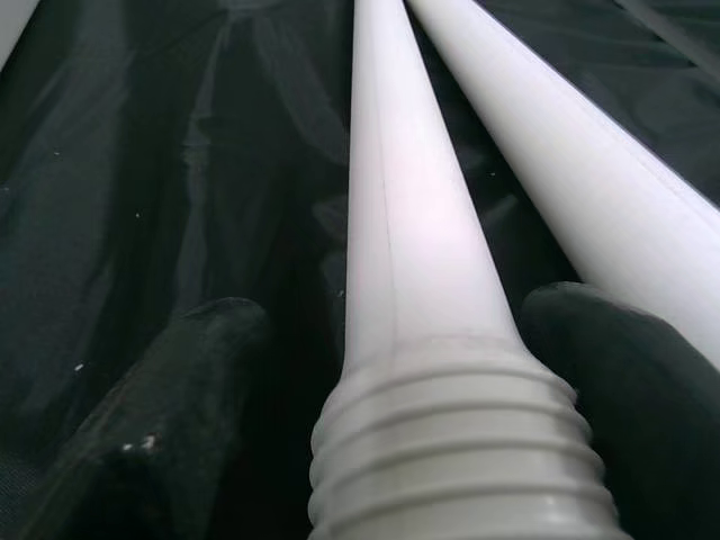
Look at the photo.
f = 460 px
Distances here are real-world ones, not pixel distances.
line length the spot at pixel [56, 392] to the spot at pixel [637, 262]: 0.14 meters
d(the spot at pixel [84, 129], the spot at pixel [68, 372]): 0.09 meters
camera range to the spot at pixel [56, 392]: 0.10 meters
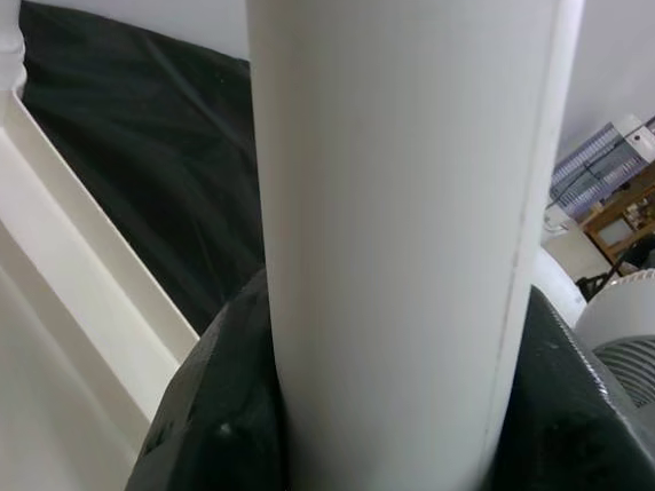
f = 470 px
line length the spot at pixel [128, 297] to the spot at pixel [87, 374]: 0.05 meters
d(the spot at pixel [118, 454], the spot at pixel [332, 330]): 0.23 meters
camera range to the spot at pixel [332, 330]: 0.05 meters
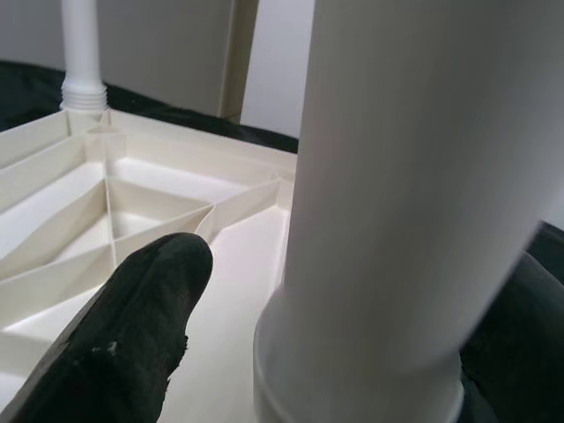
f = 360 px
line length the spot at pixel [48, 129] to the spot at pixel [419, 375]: 0.41 meters
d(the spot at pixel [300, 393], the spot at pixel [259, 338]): 0.02 meters
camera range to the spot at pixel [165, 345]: 0.07 meters
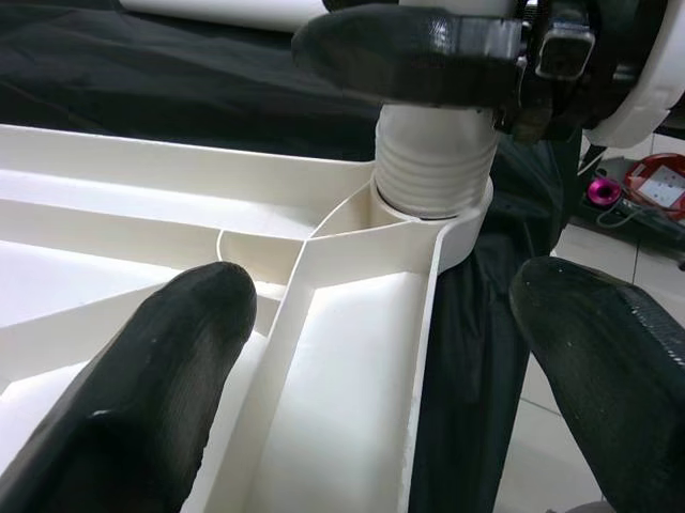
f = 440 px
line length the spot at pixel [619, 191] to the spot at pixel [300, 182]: 1.03 meters
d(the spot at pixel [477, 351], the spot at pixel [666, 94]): 0.11 meters
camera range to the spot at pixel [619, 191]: 1.00 meters
